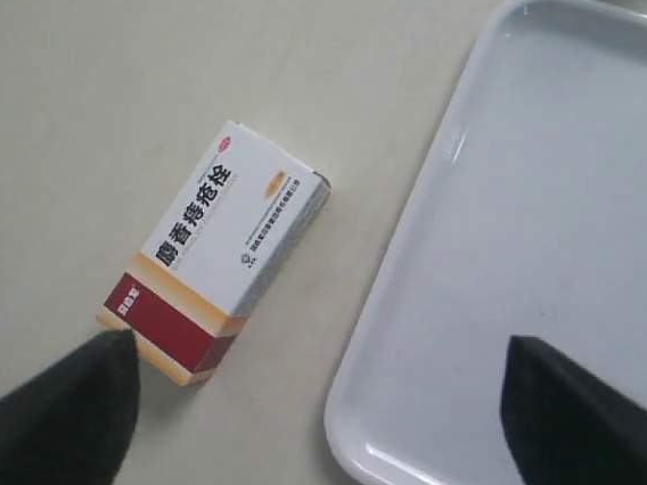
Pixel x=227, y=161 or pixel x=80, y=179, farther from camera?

pixel x=80, y=179

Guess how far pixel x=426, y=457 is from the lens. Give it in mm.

about 279mm

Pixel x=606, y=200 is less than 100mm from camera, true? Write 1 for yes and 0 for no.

0

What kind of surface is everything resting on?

A plain, pale beige surface.

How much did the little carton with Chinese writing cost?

Can't tell from the photo.

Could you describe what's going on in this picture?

A small white carton with black Chinese lettering and a red and orange band lies at an angle on a light surface. To its right is an empty white tray with rounded corners and a raised rim. Two blurry dark gripper fingers poke in at the bottom of the view, with nothing held between them.

